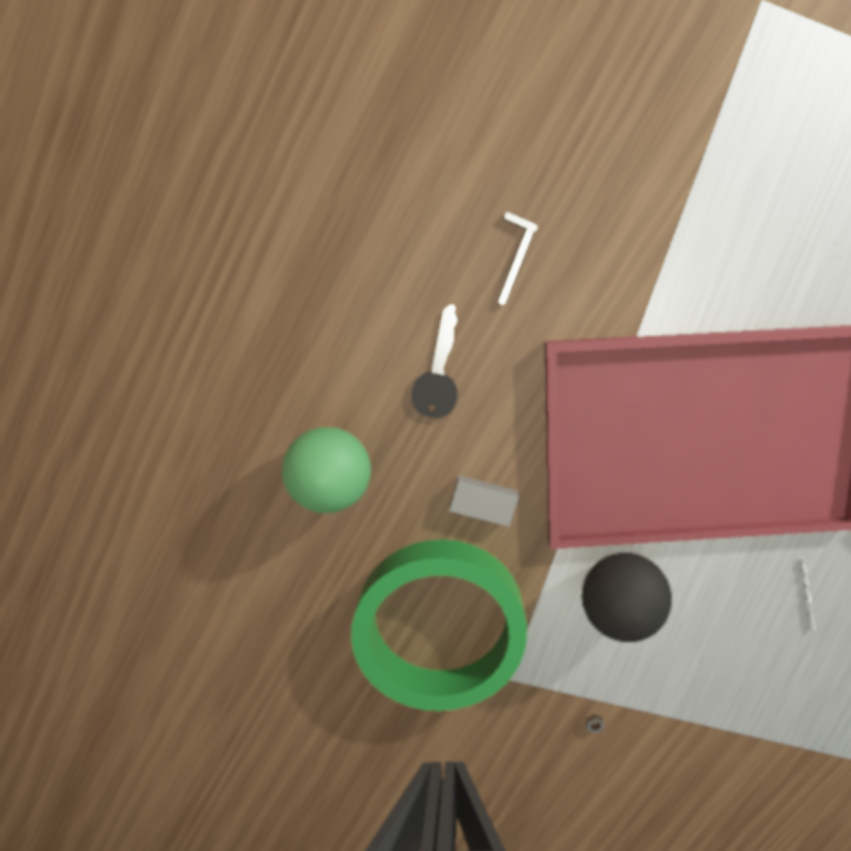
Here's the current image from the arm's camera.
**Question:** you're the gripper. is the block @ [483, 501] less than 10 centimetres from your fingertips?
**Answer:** no

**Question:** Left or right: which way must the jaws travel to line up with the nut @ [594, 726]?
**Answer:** right

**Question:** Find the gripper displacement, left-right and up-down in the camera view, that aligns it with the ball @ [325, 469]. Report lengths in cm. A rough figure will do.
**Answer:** left by 7, then up by 1

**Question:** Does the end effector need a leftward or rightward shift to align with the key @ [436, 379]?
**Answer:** left

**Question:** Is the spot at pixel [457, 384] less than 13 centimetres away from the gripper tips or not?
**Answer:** no

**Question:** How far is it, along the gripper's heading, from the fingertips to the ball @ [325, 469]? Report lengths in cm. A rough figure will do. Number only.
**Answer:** 18

